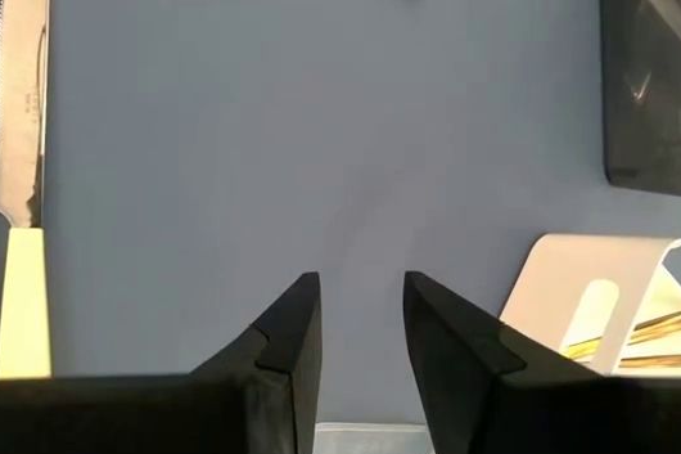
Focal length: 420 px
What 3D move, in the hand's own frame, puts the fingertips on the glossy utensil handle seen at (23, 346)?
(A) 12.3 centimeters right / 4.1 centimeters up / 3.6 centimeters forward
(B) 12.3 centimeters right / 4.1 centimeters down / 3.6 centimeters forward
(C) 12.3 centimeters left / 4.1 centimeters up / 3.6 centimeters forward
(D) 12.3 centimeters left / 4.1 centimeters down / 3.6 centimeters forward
D
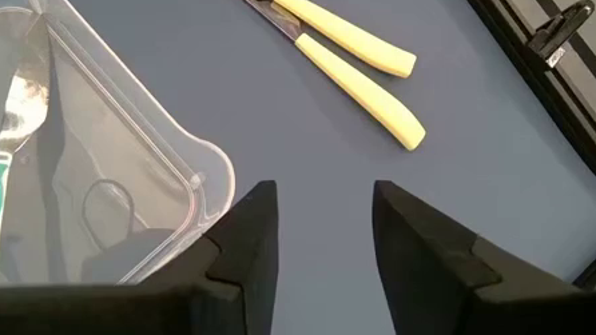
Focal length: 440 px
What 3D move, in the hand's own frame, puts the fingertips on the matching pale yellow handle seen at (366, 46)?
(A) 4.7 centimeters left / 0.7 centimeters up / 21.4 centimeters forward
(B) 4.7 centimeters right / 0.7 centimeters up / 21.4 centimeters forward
B
